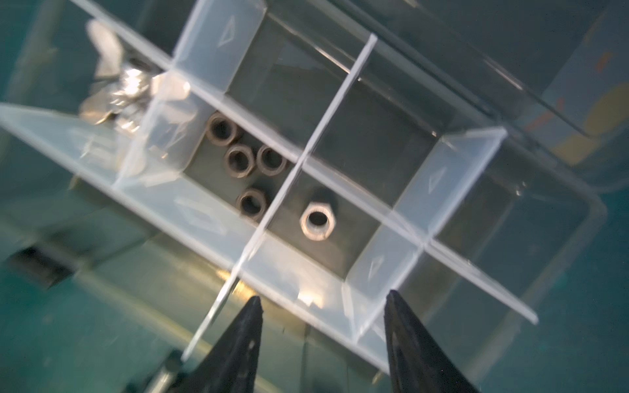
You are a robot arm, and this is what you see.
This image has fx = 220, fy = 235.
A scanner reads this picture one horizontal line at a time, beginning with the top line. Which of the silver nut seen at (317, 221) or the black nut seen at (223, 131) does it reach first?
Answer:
The black nut.
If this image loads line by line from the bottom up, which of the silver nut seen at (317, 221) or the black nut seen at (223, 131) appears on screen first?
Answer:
The silver nut.
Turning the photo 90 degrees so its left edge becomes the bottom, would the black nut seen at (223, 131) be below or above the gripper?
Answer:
Below.
